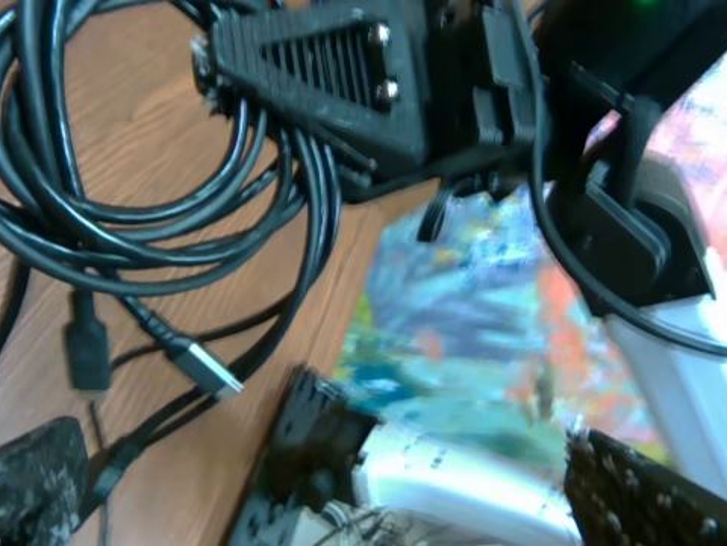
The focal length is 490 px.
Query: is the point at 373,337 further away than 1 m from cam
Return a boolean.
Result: true
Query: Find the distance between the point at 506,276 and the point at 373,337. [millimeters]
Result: about 384 mm
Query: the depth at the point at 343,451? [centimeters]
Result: about 43.4 cm
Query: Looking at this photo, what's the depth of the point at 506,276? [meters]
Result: about 0.997 m
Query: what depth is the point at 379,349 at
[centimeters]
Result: about 125.6 cm
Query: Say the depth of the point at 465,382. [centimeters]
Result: about 125.8 cm
